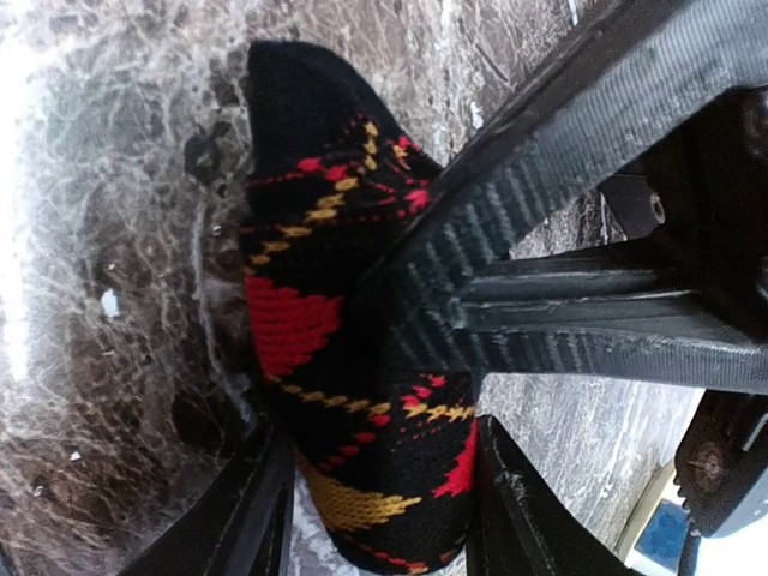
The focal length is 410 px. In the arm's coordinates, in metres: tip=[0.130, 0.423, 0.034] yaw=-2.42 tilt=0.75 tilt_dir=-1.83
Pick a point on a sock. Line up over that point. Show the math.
Sock: pixel (382, 437)
Spot straight below the gripper: (377, 435)
Gap right in the image ≈ -0.008 m
Gap up in the image ≈ 0.009 m
Image right, in the arm's axes = (cos(yaw), sin(yaw)) = (cos(-2.42), sin(-2.42)) = (-0.751, -0.661)
Image up, in the arm's axes = (-sin(yaw), cos(yaw)) = (0.661, -0.751)
Move = gap right × image right + gap up × image up = -0.008 × (-0.751, -0.661) + 0.009 × (0.661, -0.751) = (0.012, -0.001) m
Goal = tip + move = (0.130, 0.423) + (0.012, -0.001) = (0.142, 0.422) m
Length of the move = √(0.012² + (-0.001)²) = 0.012 m
Already lined up (within 0.02 m)? 0.012 < 0.02, so yes
